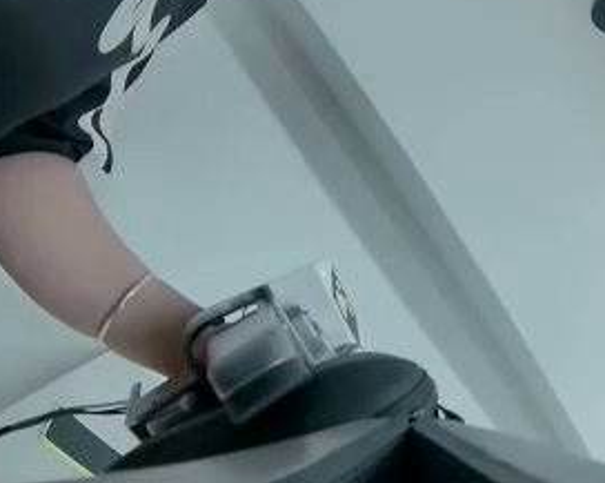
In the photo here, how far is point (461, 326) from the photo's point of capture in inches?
31.56

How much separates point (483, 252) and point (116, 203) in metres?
0.868

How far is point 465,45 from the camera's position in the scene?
0.746m

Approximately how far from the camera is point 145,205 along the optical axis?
805 millimetres

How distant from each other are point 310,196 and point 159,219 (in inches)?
14.01

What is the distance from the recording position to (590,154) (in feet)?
2.433

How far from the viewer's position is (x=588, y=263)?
2.325 feet

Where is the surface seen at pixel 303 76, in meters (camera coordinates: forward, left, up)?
(0.843, 0.014, 0.423)

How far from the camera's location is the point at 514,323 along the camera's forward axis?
26.78 inches

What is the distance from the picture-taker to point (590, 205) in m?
0.725

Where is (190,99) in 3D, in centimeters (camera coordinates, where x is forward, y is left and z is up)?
(83.8, 29.2, 34.8)

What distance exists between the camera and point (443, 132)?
0.714m

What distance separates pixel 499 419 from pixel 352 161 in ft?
2.767

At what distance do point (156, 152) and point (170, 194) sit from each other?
11.2cm
